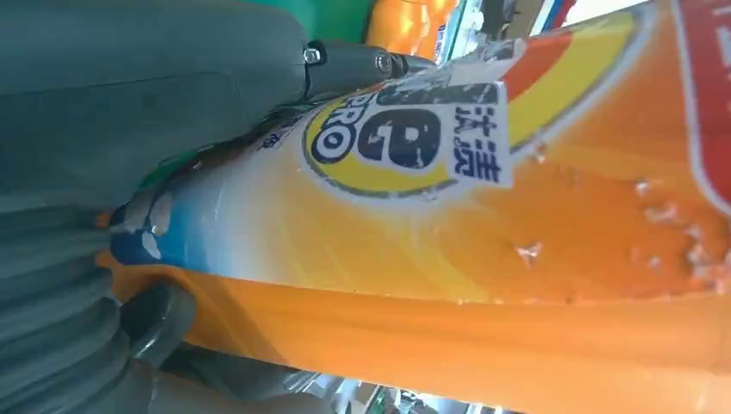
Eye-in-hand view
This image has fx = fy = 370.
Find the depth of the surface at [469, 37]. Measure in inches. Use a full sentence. Looking through the camera, the surface at [469, 37] is about 36.1 in away.
